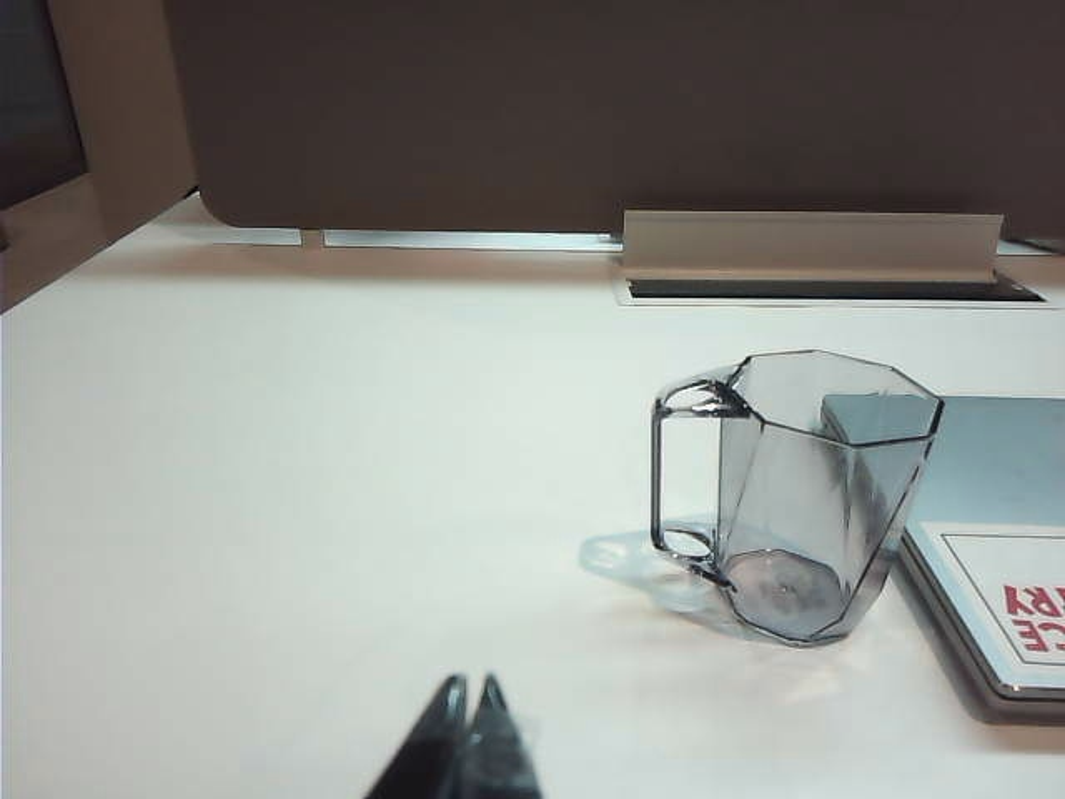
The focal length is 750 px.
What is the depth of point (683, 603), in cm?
33.5
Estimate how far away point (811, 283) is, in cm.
71.3
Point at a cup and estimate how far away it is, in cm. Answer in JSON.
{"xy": [789, 558], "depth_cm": 29.6}
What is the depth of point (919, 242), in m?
0.745
